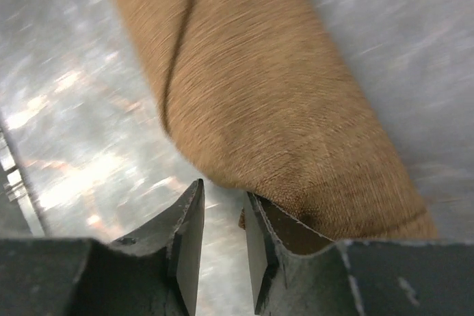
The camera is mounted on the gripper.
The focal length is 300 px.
How far away from the fingertips is the plain brown soft-cloth napkin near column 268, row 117? Tell me briefly.
Something like 4.3 cm.
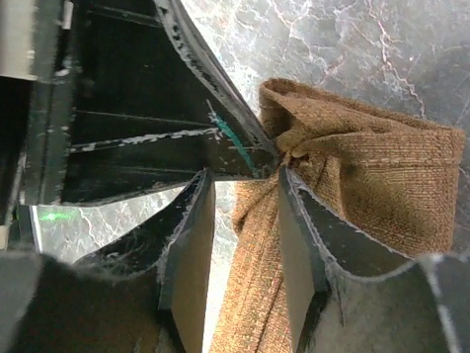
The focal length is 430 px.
How far away from the fingertips is the plain brown soft-cloth napkin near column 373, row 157? Tell me briefly.
Something like 4.4 cm.
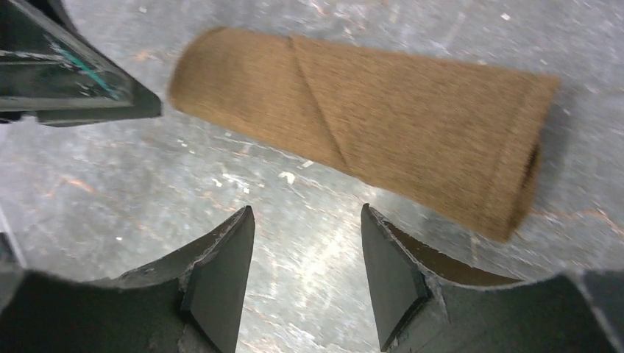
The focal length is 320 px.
How far away from the fingertips is the plain brown soft-cloth napkin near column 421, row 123? Tell me briefly.
Something like 7.6 cm.
